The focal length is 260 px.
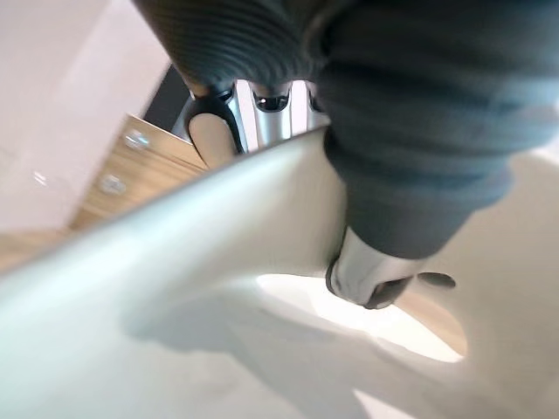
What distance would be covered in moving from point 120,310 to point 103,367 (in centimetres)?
1.4

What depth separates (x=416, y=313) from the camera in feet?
0.456

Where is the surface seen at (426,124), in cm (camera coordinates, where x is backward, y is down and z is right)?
(-5.4, -1.9, 2.8)

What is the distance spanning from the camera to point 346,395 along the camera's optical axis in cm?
10.7

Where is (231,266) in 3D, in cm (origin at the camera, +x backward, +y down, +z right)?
(-9.0, 1.7, -1.9)

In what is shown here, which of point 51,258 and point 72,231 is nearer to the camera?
point 51,258

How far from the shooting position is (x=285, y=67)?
0.218 feet

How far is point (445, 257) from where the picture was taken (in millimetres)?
81

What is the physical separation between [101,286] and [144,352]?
0.023m

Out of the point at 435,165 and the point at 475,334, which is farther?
the point at 475,334

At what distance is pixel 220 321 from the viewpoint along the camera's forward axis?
0.095 meters

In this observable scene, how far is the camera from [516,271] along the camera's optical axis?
0.085m

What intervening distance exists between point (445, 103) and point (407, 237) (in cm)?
3.2

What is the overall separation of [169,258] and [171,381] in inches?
1.45

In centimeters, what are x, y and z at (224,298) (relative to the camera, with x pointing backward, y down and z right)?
(-9.8, 3.0, -2.4)

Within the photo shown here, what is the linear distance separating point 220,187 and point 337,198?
3.3 centimetres

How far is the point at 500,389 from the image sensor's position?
0.134 m

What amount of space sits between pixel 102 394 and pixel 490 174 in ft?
0.355

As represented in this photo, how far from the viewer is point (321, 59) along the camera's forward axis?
5.8 centimetres

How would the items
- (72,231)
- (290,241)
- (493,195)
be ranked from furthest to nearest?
(72,231)
(290,241)
(493,195)

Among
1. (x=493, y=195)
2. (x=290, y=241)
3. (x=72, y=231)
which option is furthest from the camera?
(x=72, y=231)

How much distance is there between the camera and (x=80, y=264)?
6.4 cm

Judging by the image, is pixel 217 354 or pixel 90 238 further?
pixel 217 354
